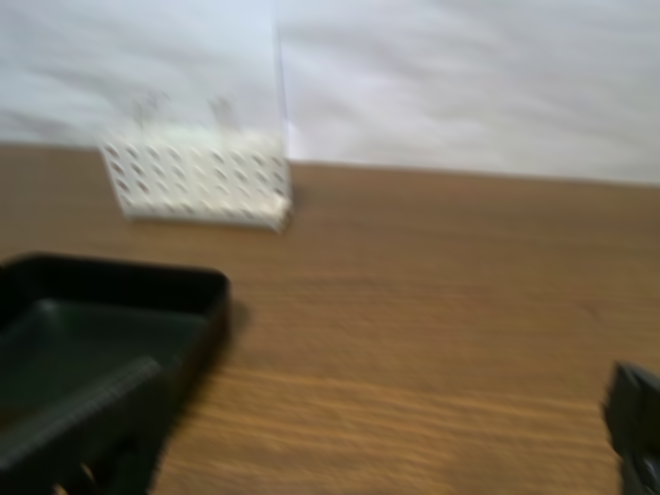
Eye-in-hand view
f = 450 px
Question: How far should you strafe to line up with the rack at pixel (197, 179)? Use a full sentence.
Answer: The left/right gap between the gripper fingers and the rack at pixel (197, 179) measures 7.8 in to the left.

